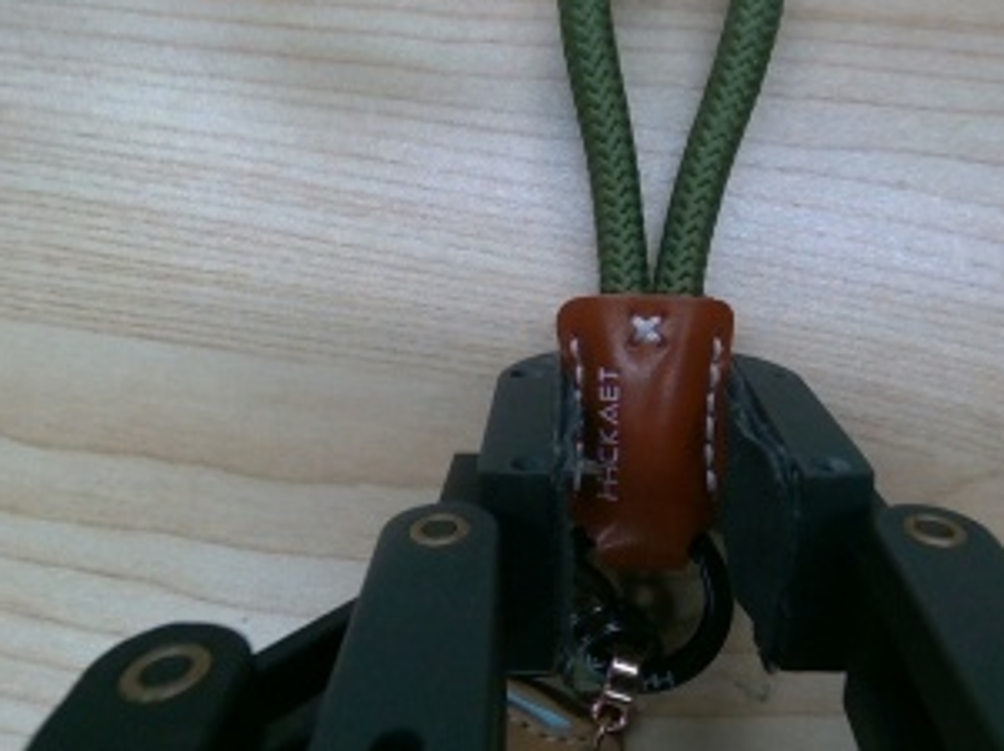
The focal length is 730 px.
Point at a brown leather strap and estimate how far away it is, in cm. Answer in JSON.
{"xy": [642, 342], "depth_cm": 8.5}
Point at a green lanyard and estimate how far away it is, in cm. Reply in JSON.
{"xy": [608, 101], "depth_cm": 8.7}
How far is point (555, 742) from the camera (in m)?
0.09
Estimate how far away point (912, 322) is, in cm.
10.9
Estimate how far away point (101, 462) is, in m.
0.12
